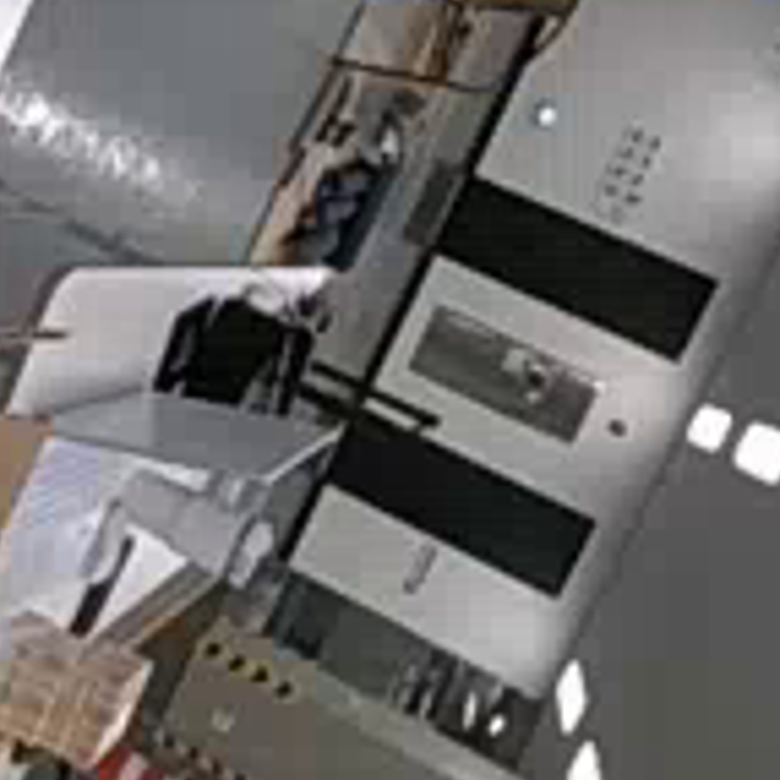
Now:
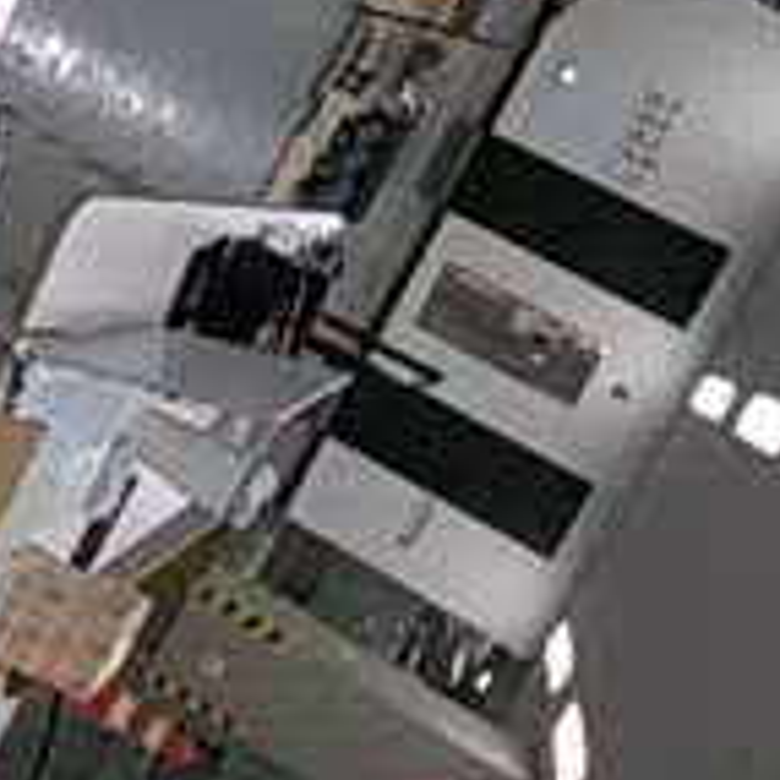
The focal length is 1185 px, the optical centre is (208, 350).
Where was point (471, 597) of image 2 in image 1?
[479, 640]
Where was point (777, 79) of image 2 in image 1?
[753, 111]
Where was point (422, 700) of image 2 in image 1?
[436, 747]
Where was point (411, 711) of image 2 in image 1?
[425, 759]
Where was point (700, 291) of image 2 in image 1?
[690, 323]
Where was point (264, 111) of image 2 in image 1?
[246, 167]
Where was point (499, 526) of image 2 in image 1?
[503, 568]
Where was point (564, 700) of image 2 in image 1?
[578, 742]
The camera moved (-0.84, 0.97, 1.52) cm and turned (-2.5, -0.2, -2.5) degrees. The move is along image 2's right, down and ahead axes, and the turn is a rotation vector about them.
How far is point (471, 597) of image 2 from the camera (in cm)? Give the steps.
Match in image 1: (479, 640)
Lens distortion: small
Without the rotation = (479, 640) rotated by (2.5, 0.2, 2.5) degrees = (469, 597)
Disparity in x = 469 - 471 = -2 px, too small to triangulate
Estimated depth ≈ 1072.4 cm
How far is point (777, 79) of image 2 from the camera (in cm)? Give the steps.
Match in image 1: (753, 111)
Lens distortion: small
Without the rotation = (753, 111) rotated by (2.5, 0.2, 2.5) degrees = (774, 81)
Disparity in x = 774 - 777 = -3 px, too small to triangulate
Estimated depth ≈ 998.6 cm
